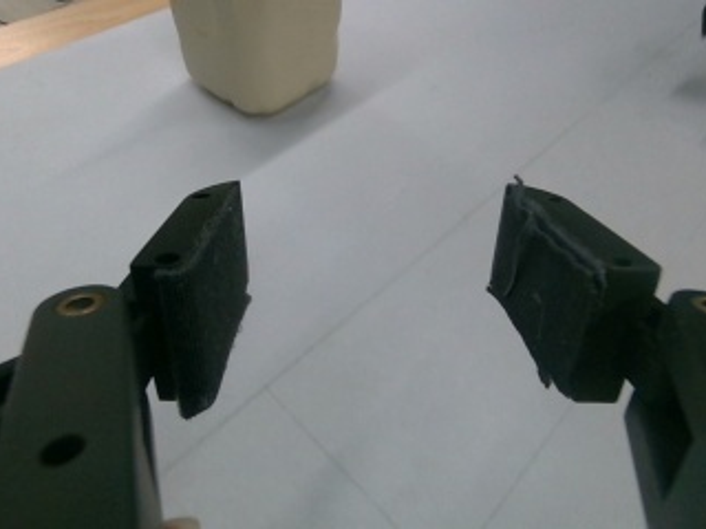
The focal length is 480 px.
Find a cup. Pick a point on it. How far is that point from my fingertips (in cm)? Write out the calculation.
Where the fingertips would meet: pixel (360, 243), depth ~ 10.8 cm
Cup: pixel (259, 49), depth ~ 25.8 cm
Forward = object depth - fingertip depth = 25.8 - 10.8 = 15.0 cm
Right of the fingertips ~ -4.8 cm
Down from the fingertips ~ -11.2 cm
Total distance = sqrt(forward**2 + right**2 + down**2) = sqrt(15.0**2 + (-4.8)**2 + (-11.2)**2) = 19.3 cm
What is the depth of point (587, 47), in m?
0.376
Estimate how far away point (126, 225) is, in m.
0.242
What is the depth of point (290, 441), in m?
0.181
